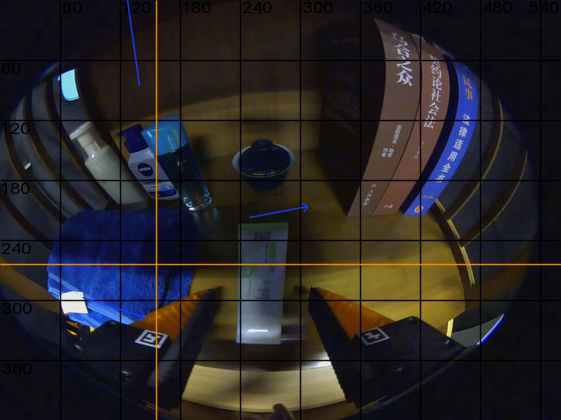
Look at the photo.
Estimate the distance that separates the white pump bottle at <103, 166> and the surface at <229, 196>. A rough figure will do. ~180 mm
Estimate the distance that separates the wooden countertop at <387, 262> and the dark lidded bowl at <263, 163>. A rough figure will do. ~186 mm
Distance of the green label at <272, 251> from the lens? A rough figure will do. ~190 mm
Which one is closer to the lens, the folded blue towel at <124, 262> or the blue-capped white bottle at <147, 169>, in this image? The folded blue towel
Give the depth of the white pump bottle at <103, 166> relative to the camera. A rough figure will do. ~152 mm
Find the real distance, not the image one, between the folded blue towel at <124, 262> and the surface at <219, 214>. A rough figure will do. ~133 mm
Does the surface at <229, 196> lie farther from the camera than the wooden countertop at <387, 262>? Yes
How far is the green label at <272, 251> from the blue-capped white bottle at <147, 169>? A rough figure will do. ~187 mm
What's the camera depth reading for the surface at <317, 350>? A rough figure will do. ~121 mm
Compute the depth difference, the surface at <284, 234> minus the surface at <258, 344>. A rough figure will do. ~76 mm
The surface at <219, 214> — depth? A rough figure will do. ~228 mm
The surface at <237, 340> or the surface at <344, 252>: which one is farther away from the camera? The surface at <344, 252>
